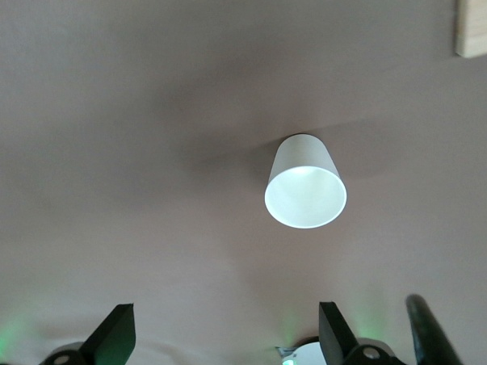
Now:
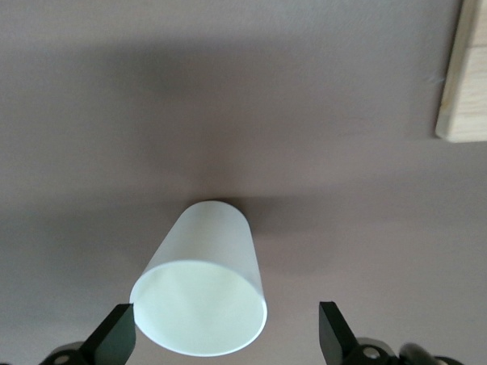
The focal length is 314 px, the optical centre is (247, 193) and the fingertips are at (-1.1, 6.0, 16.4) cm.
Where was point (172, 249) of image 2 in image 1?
[283, 164]
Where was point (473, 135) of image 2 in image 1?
[484, 49]
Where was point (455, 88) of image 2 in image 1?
[464, 18]
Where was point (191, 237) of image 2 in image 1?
[292, 157]
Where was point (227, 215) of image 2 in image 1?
[310, 141]
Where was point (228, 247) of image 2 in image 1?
[315, 159]
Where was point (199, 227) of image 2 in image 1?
[294, 150]
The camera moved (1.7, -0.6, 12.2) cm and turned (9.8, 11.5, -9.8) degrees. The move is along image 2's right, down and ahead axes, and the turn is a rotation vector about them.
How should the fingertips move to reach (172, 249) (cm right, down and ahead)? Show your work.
Match in image 1: (283, 164)
Lens distortion: small
With the camera's turn undone = (283, 164) rotated by (-9.8, -11.5, 9.8) degrees = (220, 219)
Parallax in x = 220 - 172 = 48 px
Pixels from centre = 220 - 247 = -27 px
Depth = (focal length · move right - pixels from centre · move ahead) / parallax = (314 · 1.7 - (-27) · 12.2) / 48 = (533.8 - (-329.4)) / 48 = 863.2 / 48 = 18.0 cm
Right of the camera = (x - centre x) · depth / focal length = (172 - 247) · 18.0 / 314 = -4.3 cm
Down from the camera = (y - centre y) · depth / focal length = (249 - 193) · 18.0 / 314 = 3.2 cm
From the fingertips = (right, down, depth) - fingertips = (-4.3, 3.2, 18.0) - (-1.1, 6.0, 16.4) = (-3.2, -2.8, 1.6) cm
Would the fingertips close on that exact spot? no
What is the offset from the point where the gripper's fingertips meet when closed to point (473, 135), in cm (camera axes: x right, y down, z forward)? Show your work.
Match in image 1: (484, 49)
Lens distortion: small
With the camera's turn undone = (484, 49) rotated by (-9.8, -11.5, 9.8) degrees = (402, 152)
Parallax in x = 402 - 473 = -71 px
Pixels from centre = 402 - 247 = 155 px
Depth = (focal length · move right - pixels from centre · move ahead) / parallax = (314 · 1.7 - 155 · 12.2) / (-71) = (533.8 - 1891) / (-71) = -1357.2 / (-71) = 19.1 cm
Right of the camera ≈ 13.9 cm
Down from the camera ≈ -3.6 cm
From the fingertips = (right, down, depth) - fingertips = (13.9, -3.6, 19.1) - (-1.1, 6.0, 16.4) = (15.0, -9.6, 2.7) cm
Would the fingertips close on that exact spot? no
